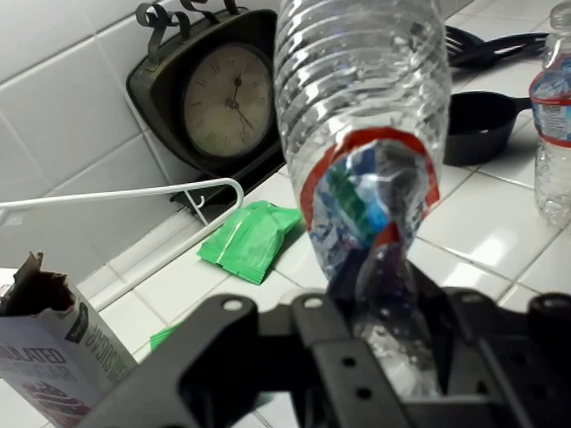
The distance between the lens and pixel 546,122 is 41.6 cm.
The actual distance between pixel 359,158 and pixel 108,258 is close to 52.0 cm.
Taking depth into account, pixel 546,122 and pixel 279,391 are 37.4 cm apart.
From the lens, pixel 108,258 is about 61.4 cm away.
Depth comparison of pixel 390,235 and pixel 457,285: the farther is pixel 457,285.
